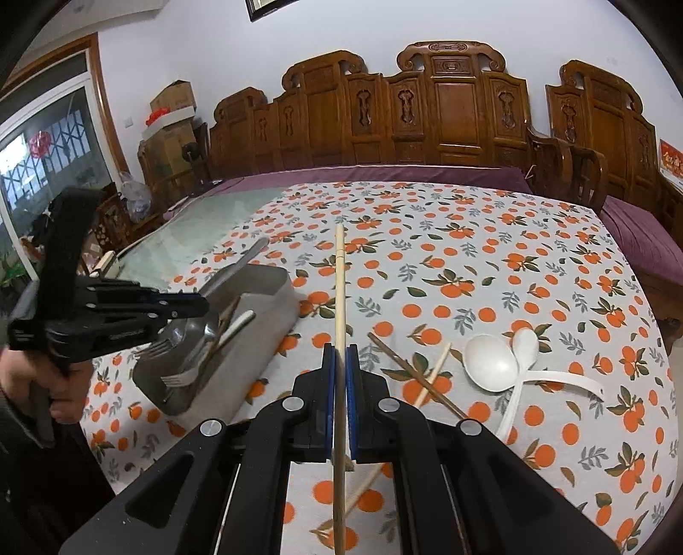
Prompt: Compute the norm of the vector from the spot at pixel column 400, row 213 to the spot at pixel column 449, row 399.
[1] 26.1 cm
[2] 36.5 cm
[3] 18.6 cm
Response: 2

Prompt: Compute the norm of the vector from the spot at pixel column 309, row 409 to the spot at pixel column 248, row 334.
[1] 17.5 cm
[2] 8.1 cm
[3] 37.8 cm
Response: 1

Prompt: Compute the norm of the vector from the spot at pixel column 369, row 159 to the spot at pixel column 120, row 211.
[1] 69.8 cm
[2] 617.3 cm
[3] 144.3 cm
[4] 298.4 cm
Response: 3

